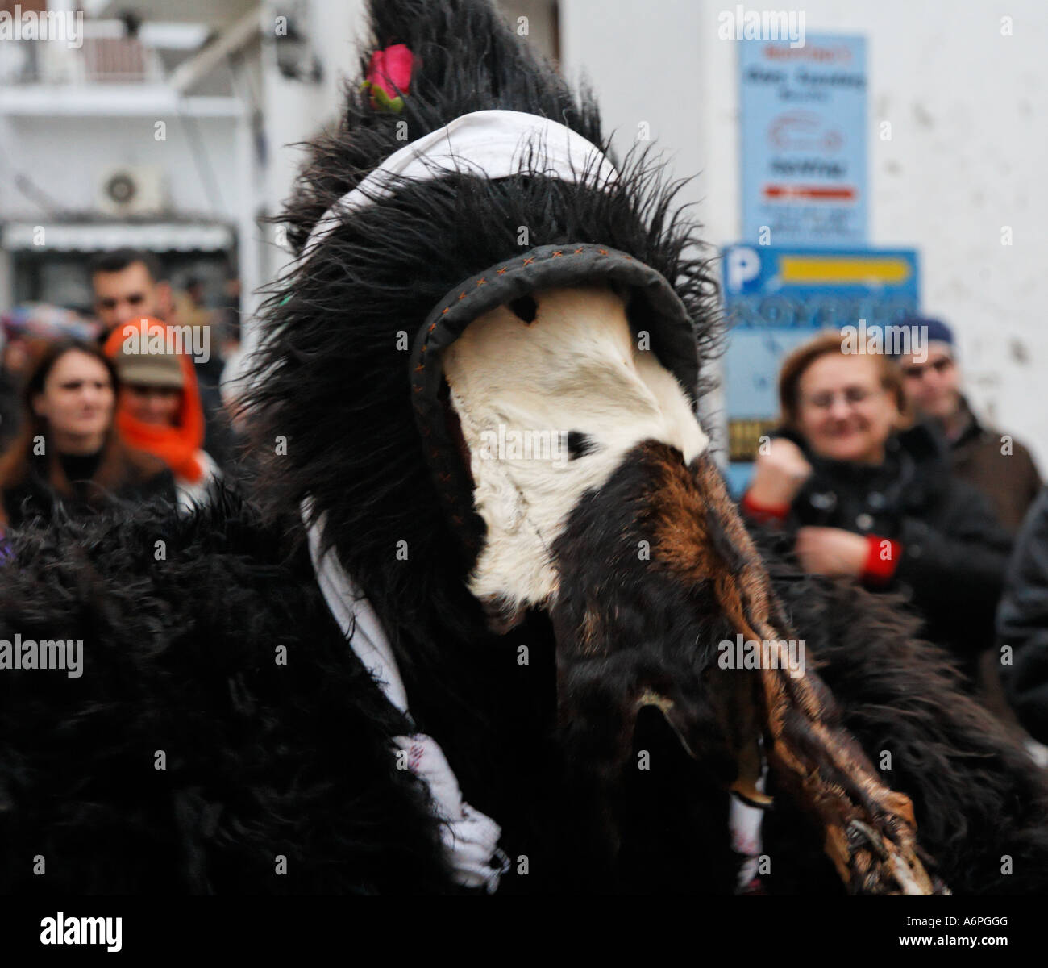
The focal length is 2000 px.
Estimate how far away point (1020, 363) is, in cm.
511.4
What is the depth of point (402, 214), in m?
2.28
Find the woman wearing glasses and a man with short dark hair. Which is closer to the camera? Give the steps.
Woman wearing glasses: at (877, 496), depth ≈ 366.0 cm
Man with short dark hair: at (155, 299), depth ≈ 435.1 cm
Comparison: 366.0 < 435.1
Closer: woman wearing glasses
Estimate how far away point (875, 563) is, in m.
3.52
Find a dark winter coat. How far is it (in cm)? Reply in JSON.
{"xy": [922, 533], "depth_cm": 358.3}
